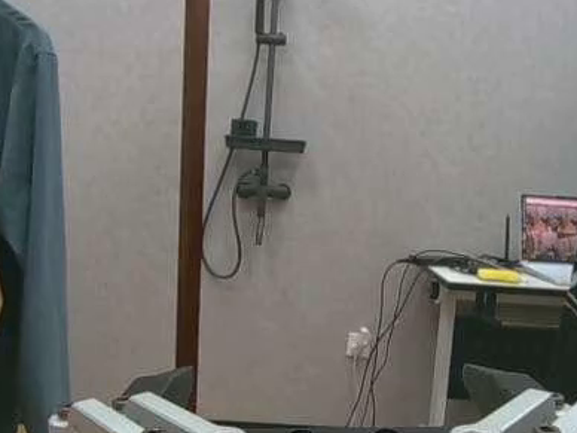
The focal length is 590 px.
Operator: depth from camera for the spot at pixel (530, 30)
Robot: 212.5 cm.
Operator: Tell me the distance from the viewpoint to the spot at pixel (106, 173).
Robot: 216.7 cm.
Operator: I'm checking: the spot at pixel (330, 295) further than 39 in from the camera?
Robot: Yes.
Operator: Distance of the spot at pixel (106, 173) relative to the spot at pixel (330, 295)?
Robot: 94.3 cm.
